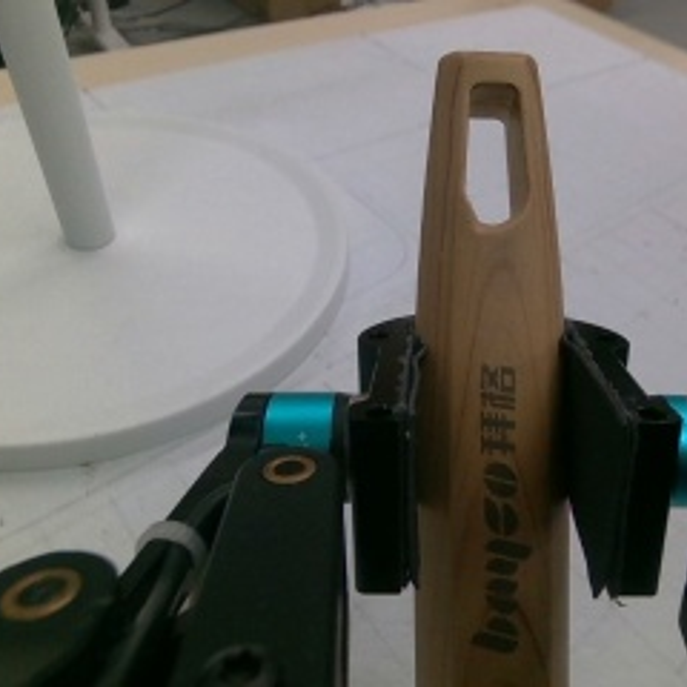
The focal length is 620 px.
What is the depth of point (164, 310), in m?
0.232
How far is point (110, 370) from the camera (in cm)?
21.0
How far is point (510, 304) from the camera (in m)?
0.082
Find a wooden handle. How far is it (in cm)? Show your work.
Pixel: (490, 605)
Edges: (425, 370), (559, 370)
Size in pixels = 559 - 425 = 134 px
Physical size ≈ 1.8 cm
Depth = focal length * physical size / size in pixels = 620 * 1.8 / 134 = 8.3 cm
